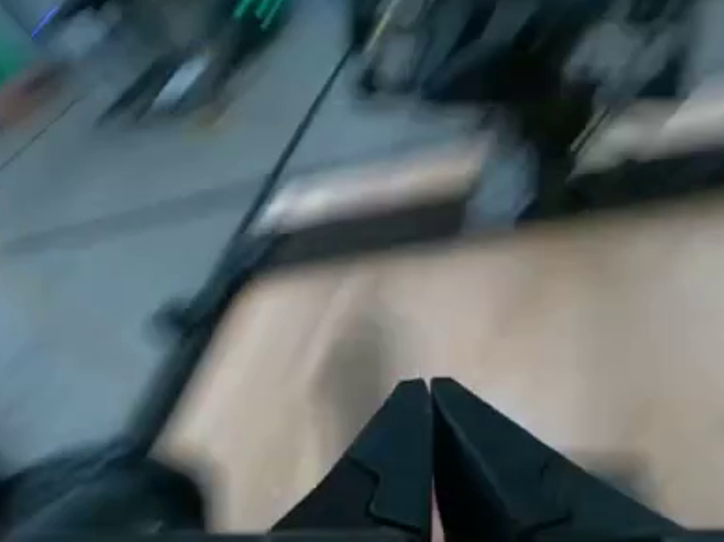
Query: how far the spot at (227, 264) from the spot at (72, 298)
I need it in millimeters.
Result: 2435 millimeters
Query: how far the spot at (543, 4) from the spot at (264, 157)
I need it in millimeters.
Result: 2922 millimeters
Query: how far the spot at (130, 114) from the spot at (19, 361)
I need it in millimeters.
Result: 2465 millimeters
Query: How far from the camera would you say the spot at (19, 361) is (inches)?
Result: 102.3 inches
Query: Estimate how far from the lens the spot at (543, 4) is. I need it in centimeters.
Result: 27.4 centimeters
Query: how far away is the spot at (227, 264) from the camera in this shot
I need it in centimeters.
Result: 72.8 centimeters
